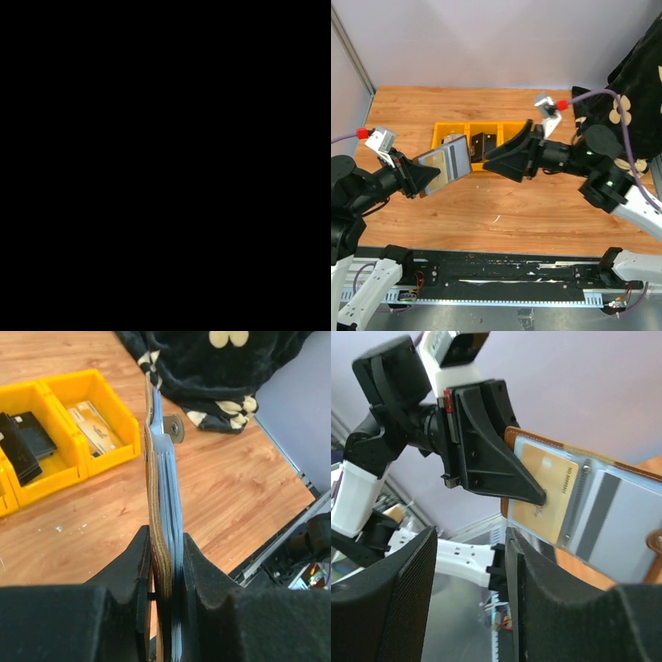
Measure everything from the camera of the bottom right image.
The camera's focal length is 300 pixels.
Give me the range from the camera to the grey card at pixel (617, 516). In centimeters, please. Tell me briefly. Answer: The z-distance from the camera to the grey card at pixel (617, 516) is 22.7 centimeters.
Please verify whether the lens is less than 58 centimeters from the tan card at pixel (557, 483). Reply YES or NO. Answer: YES
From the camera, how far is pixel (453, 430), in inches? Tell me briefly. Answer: The distance between the lens and pixel (453, 430) is 10.9 inches.
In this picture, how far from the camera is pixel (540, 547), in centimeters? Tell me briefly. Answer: Pixel (540, 547) is at a depth of 70.9 centimeters.
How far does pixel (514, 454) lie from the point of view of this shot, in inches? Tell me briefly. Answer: Seen from the camera, pixel (514, 454) lies at a depth of 10.6 inches.
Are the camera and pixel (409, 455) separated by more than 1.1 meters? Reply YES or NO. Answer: NO
